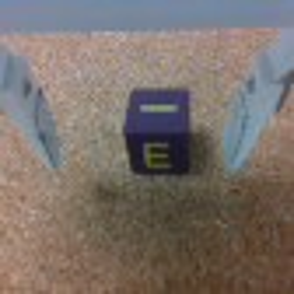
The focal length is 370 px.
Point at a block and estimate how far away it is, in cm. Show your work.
Location: (155, 124)
Opposite edges: (155, 89), (155, 173)
Size in pixels = 173 - 89 = 84 px
True size ≈ 4.8 cm
Distance = focal length · true size / size in pixels = 370 · 4.8 / 84 = 21.1 cm
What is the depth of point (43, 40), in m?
0.322
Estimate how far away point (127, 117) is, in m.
0.199
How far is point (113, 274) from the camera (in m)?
0.184
